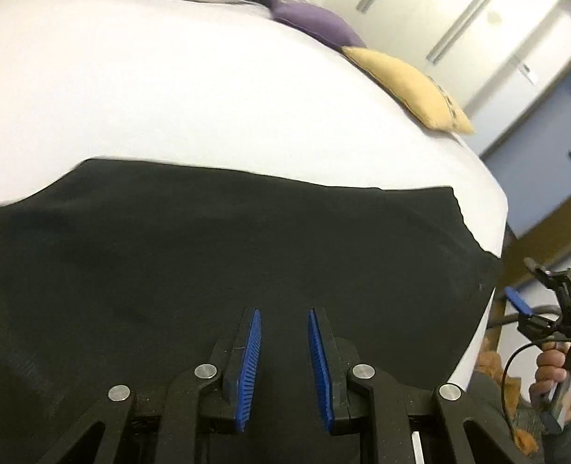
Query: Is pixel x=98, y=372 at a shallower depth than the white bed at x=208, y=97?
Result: yes
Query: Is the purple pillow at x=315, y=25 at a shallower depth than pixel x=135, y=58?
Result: no
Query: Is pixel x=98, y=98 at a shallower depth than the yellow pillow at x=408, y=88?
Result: yes
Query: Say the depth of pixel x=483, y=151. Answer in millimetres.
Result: 2288 mm from the camera.
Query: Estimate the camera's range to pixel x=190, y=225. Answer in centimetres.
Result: Estimated at 18.0 cm.
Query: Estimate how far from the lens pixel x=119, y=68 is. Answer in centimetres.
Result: 29.5 cm or so.
